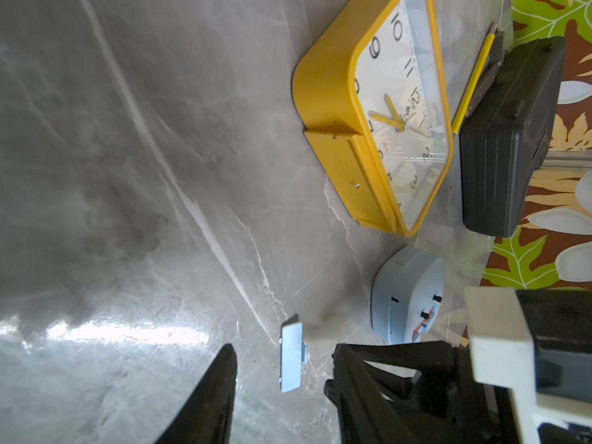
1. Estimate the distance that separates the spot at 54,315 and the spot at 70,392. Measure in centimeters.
around 3.6 centimeters
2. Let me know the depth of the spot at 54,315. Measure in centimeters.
around 9.4 centimeters
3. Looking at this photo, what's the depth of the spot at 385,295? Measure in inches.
around 10.1 inches
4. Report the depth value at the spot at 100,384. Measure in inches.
around 4.3 inches
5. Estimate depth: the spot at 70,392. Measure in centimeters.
around 10.3 centimeters
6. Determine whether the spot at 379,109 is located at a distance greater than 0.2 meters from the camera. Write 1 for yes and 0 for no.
0
